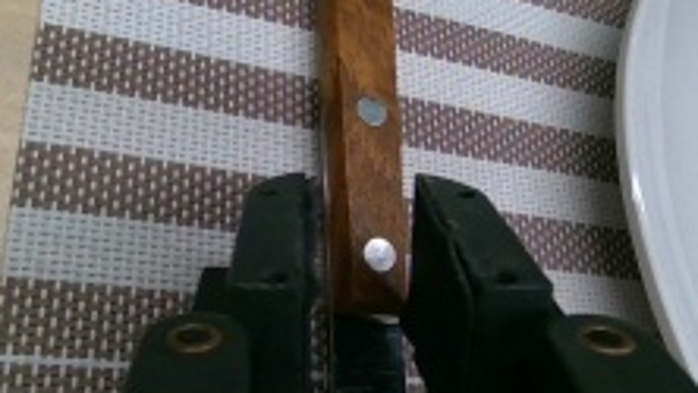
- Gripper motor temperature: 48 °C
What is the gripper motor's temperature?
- 48 °C
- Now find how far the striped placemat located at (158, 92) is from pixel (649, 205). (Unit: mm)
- 94 millimeters.
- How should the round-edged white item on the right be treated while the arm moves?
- Keep the arm clear of its rim so it isn't knocked or chipped.
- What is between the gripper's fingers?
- A brown wooden handle with two metal rivets is between them.
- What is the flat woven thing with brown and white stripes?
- It looks like a woven placemat.
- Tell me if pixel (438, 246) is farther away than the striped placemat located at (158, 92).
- Nope.
